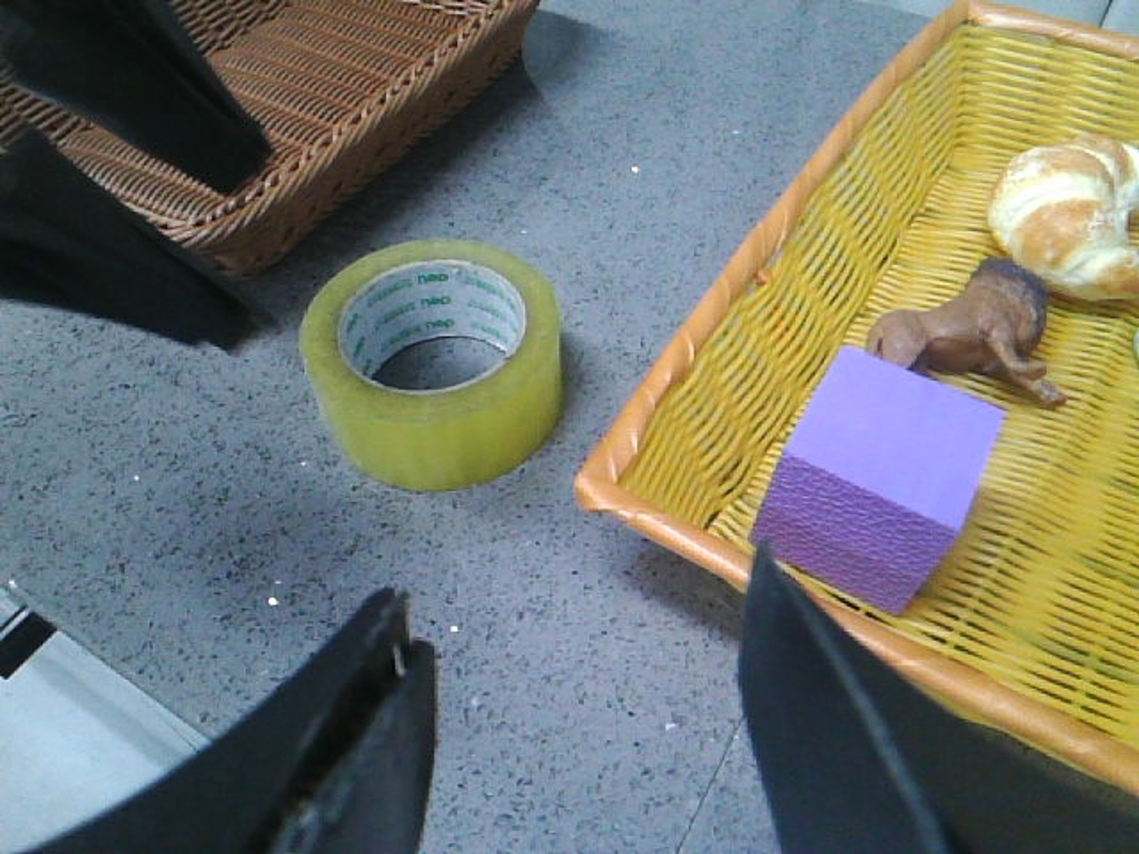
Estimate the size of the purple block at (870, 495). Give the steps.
Physical span ≈ 8.2 cm
Edges: (831, 583), (924, 377)
Span in pixels = sqrt((924 - 831)^2 + (583 - 377)^2) = 226 px
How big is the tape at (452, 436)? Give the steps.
Physical span ≈ 10.4 cm
Edges: (307, 369), (560, 361)
Span in pixels = sqrt((560 - 307)^2 + (369 - 361)^2) = 253 px
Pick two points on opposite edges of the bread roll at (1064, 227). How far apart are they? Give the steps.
Physical span ≈ 7.2 cm
Edges: (1064, 145), (1064, 292)
Span in pixels = 292 - 145 = 147 px
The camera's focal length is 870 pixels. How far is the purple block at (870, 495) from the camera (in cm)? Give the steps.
Depth = focal length * physical span / span in pixels = 870 * 8.2 / 226 = 31.6 cm
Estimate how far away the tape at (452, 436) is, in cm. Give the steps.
Depth = focal length * physical span / span in pixels = 870 * 10.4 / 253 = 35.8 cm
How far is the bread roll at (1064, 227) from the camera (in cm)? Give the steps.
Depth = focal length * physical span / span in pixels = 870 * 7.2 / 147 = 42.6 cm
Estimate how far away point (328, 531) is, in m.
0.37
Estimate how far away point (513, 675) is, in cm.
32.6
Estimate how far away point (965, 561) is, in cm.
33.9
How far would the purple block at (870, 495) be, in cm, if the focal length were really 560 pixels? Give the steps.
Depth = focal length * physical span / span in pixels = 560 * 8.2 / 226 = 20.3 cm
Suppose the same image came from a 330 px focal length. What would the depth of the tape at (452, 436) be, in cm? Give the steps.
Depth = focal length * physical span / span in pixels = 330 * 10.4 / 253 = 13.6 cm
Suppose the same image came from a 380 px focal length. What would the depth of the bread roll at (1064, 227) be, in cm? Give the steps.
Depth = focal length * physical span / span in pixels = 380 * 7.2 / 147 = 18.6 cm
